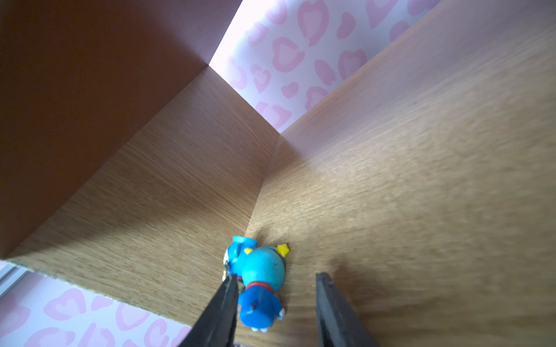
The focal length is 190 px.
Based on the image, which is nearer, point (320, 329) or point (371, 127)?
point (320, 329)

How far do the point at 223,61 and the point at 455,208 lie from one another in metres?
0.438

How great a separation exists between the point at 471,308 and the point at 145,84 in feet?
0.655

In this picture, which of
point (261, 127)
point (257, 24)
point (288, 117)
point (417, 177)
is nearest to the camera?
point (417, 177)

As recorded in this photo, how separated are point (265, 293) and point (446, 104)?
149 millimetres

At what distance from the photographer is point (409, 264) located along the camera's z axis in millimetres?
83

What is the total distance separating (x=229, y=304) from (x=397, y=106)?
0.160 m

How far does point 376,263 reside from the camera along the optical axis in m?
0.093

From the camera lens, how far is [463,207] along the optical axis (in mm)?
80

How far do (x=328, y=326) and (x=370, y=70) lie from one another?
0.743 ft

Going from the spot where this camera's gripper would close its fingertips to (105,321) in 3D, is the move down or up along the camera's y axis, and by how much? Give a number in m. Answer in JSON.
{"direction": "down", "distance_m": 0.250}

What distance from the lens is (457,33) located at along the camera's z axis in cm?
14.0

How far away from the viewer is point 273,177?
247 mm

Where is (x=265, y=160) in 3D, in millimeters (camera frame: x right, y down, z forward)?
(-15, -18, 285)

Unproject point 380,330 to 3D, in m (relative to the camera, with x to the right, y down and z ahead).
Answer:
(0.042, 0.058, 0.077)

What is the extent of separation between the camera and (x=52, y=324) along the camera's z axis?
37.4 cm

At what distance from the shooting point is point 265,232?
0.187 m

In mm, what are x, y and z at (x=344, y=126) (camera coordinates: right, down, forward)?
(65, -42, 185)

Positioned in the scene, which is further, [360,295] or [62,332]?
[62,332]

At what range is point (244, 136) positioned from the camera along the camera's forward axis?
0.275m

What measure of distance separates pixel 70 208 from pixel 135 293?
7.2 centimetres

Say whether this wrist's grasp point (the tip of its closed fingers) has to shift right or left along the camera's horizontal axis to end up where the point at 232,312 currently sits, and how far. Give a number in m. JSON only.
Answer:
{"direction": "left", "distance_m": 0.019}

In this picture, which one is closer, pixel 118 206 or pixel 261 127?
pixel 118 206

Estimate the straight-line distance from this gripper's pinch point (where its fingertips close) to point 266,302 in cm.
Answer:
2.6

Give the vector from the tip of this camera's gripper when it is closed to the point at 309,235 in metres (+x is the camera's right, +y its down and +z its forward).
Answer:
(0.023, -0.010, 0.044)

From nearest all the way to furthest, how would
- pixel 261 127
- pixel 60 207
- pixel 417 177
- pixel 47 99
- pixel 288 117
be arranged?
pixel 47 99 → pixel 417 177 → pixel 60 207 → pixel 261 127 → pixel 288 117

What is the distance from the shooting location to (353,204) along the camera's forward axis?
12.4 centimetres
